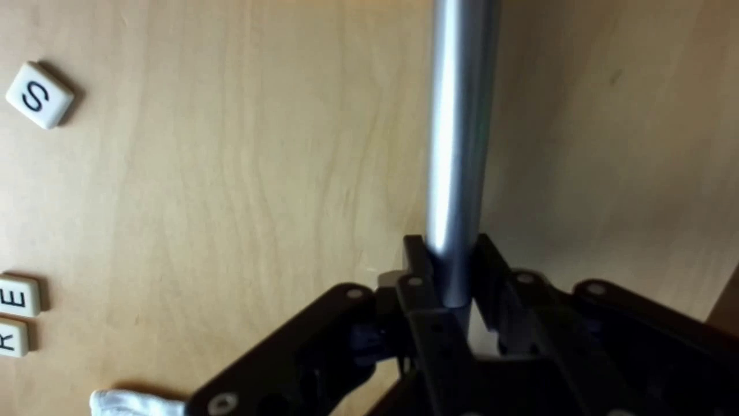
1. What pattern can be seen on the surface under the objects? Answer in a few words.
Light wood grain
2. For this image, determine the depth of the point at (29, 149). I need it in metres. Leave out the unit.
0.173
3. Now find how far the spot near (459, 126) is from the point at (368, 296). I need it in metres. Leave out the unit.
0.061
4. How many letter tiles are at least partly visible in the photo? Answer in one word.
Three
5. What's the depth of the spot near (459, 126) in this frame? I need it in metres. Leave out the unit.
0.135
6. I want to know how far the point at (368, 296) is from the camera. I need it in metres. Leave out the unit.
0.120
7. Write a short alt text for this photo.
Robot gripper holding a metal rod
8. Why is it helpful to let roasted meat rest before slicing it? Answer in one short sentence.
Resting helps the meat keep more of its juices when it is cut.
